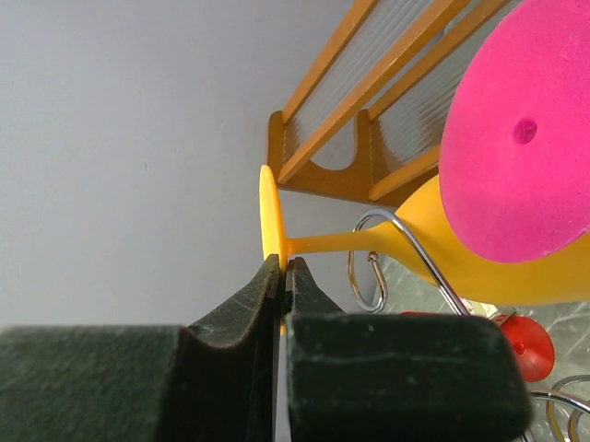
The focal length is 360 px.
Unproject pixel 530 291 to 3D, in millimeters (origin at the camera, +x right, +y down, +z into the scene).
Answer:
(101, 32, 158)

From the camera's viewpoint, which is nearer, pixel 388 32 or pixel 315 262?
pixel 388 32

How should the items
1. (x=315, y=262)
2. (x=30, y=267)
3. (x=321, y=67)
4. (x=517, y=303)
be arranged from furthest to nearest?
(x=315, y=262)
(x=30, y=267)
(x=321, y=67)
(x=517, y=303)

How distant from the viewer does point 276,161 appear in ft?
1.508

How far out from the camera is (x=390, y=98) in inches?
19.50

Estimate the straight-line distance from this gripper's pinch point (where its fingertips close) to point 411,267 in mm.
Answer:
60

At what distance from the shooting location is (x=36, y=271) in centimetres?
55.7

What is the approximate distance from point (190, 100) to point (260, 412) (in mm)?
567

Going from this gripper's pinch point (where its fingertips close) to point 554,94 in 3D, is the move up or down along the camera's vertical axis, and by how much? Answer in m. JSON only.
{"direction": "up", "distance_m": 0.048}

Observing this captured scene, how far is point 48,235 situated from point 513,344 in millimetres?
667

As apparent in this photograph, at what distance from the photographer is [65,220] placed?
551mm

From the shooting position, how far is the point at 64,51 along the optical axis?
0.499 meters

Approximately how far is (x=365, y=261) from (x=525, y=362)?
0.354 metres

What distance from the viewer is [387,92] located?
50.0 cm

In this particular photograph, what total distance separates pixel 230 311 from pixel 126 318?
61.8cm

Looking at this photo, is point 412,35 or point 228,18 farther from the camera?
point 228,18

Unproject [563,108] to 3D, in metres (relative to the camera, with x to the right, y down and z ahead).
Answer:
(0.064, -0.027, 0.087)

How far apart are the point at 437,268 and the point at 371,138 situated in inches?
15.81

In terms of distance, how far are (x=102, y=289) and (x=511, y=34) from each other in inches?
25.49

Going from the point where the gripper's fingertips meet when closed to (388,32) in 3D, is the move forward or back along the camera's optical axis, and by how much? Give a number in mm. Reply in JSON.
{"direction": "forward", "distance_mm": 121}

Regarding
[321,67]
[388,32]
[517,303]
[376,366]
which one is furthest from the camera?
[321,67]

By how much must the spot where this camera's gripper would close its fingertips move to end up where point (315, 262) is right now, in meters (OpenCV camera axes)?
(0.029, 0.068, 0.547)

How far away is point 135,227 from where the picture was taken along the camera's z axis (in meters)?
0.585

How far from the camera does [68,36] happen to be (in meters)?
0.496

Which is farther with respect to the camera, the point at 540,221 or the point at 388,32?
the point at 388,32

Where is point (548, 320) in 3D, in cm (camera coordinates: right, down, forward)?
(28.2, 11.7, 41.0)

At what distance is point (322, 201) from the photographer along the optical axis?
2.193 feet
